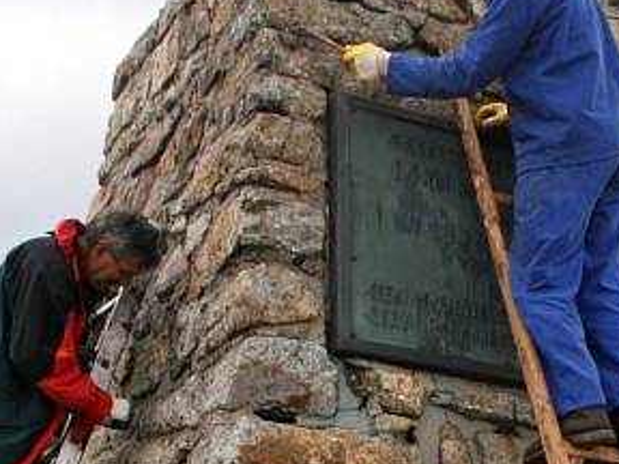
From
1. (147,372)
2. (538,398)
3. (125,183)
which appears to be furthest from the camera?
(125,183)

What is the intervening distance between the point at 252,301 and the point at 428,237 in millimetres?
619

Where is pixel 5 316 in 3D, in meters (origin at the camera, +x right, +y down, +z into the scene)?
(-0.95, 0.26, 4.45)

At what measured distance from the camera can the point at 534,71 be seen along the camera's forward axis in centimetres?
409

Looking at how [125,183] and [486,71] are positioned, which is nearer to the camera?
[486,71]

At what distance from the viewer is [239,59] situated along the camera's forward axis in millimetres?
4486

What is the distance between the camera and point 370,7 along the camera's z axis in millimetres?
4596

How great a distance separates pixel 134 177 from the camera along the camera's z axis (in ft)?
18.0

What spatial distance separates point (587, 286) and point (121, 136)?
7.79ft

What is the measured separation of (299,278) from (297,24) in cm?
84

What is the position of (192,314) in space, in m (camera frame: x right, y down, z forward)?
(-0.36, 0.25, 4.38)

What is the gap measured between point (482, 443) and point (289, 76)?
4.06 feet

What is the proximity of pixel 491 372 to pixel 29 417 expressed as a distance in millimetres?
1404

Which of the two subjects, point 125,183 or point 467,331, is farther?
point 125,183

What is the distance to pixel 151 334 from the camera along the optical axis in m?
4.71

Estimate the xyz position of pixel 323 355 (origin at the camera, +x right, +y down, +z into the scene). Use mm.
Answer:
(39, 345, 4004)

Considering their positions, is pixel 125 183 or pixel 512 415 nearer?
pixel 512 415

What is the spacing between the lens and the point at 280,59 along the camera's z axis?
4.36 metres

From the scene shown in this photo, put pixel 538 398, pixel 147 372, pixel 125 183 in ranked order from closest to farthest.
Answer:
pixel 538 398, pixel 147 372, pixel 125 183

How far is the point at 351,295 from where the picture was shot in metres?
4.11

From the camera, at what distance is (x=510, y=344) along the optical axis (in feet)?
14.0

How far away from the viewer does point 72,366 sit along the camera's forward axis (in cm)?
431

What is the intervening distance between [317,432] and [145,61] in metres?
2.31
